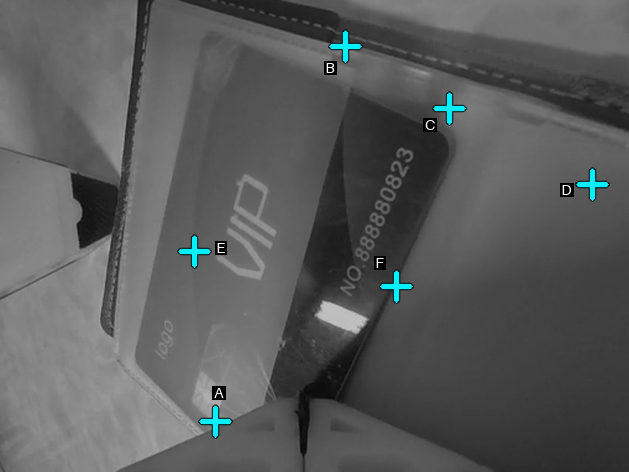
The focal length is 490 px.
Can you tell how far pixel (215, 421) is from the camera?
4.4 inches
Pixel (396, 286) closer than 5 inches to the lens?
Yes
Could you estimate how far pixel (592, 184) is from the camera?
2.5 inches
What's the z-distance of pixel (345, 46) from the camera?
3.3 inches
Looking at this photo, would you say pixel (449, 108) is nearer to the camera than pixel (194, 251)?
Yes
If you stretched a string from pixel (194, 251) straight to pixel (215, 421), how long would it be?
1.6 inches
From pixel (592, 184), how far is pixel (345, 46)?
1.8 inches
